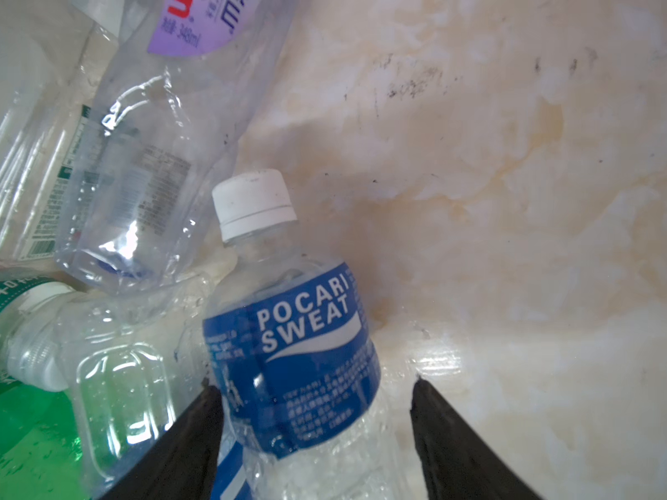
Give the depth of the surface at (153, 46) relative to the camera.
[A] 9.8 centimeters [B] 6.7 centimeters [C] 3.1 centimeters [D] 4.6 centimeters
A
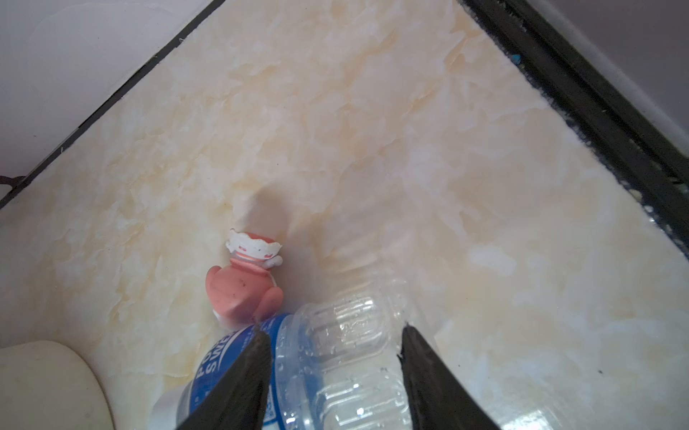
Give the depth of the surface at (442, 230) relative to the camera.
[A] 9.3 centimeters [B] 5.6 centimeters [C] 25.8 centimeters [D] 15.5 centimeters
D
